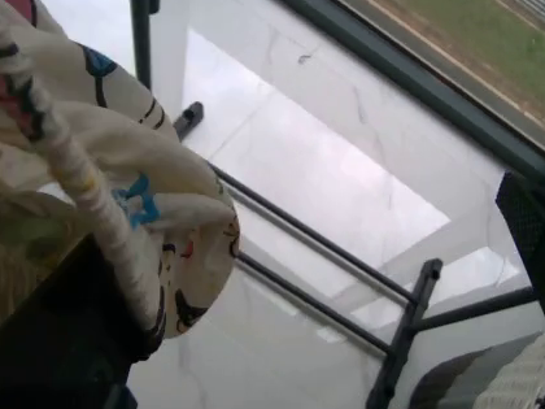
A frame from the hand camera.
[INFO] camera range gap the surface at column 399, row 88 over the surface at column 469, row 351 (millimeters): 244
[INFO] sensor-to-surface at column 532, row 98 distance (millimeters): 1144
[INFO] camera-to-surface at column 515, row 126 distance (millimeters): 1228
[INFO] the surface at column 302, row 149 distance from viewpoint (millimeters): 1107
[INFO] the surface at column 448, row 161 depth (millimeters): 1201
[INFO] estimated 3D distance, the surface at column 399, row 88 to the surface at column 231, row 68 (millimeters): 512
